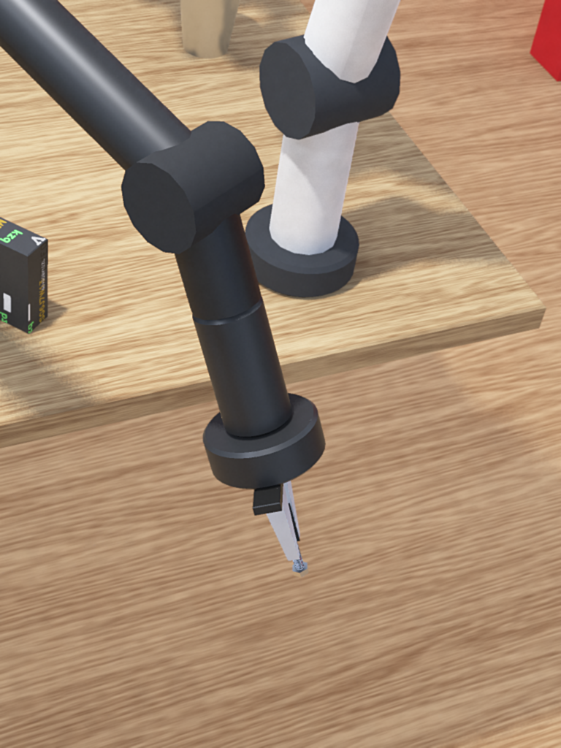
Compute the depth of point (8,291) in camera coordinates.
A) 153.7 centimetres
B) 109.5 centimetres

B

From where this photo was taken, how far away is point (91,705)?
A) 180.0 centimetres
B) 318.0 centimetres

A

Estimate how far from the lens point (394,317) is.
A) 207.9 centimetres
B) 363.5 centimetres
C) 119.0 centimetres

C

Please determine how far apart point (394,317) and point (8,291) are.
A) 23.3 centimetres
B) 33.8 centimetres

B

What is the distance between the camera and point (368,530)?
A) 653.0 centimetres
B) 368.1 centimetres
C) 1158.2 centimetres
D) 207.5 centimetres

D

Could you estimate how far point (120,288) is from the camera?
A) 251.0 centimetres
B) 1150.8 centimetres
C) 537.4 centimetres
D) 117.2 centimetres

D

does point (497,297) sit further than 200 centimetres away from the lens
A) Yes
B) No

B

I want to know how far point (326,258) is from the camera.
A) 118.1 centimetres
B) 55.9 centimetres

A

